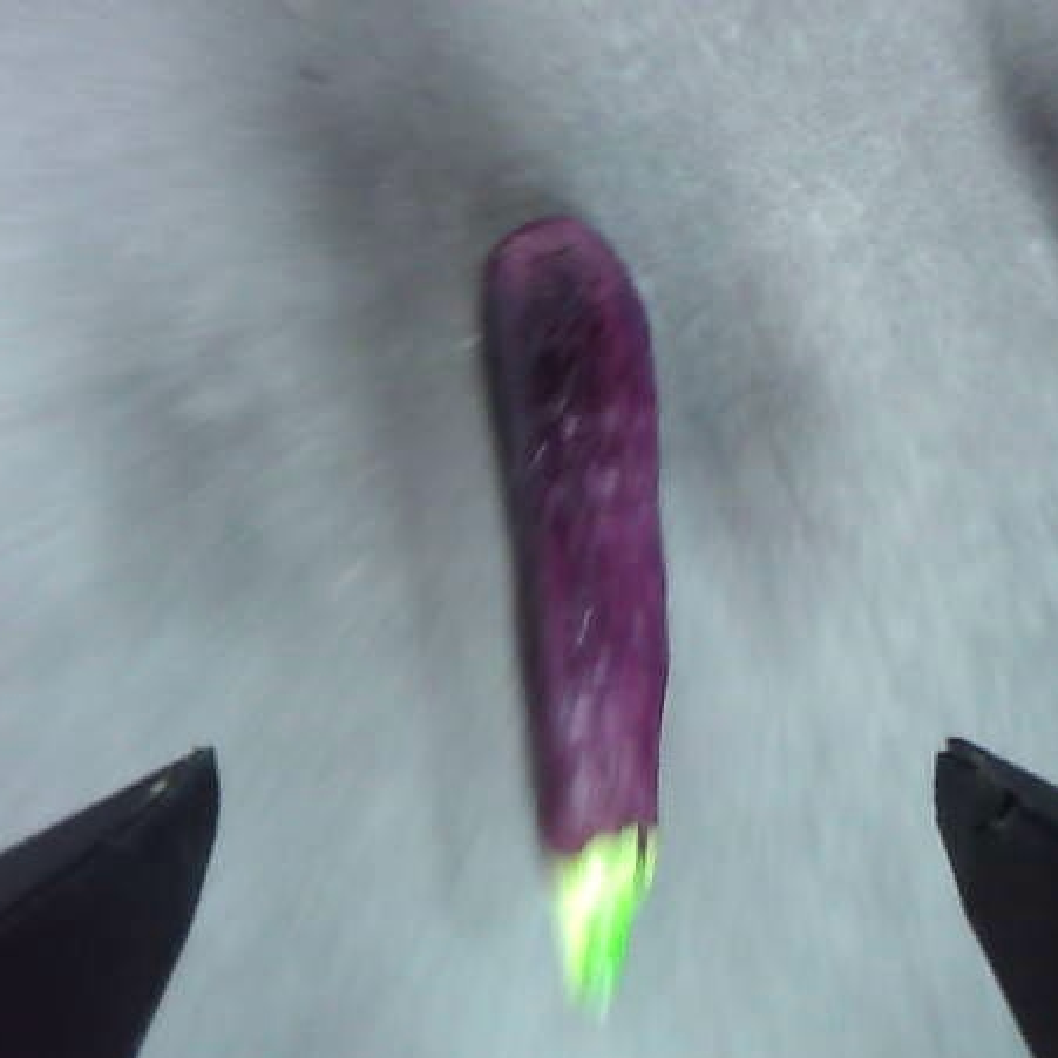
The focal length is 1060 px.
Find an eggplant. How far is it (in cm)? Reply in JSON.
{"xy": [587, 587], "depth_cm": 25.2}
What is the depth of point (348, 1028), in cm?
26.4
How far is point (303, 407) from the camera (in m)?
0.287
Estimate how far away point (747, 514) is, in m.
0.290
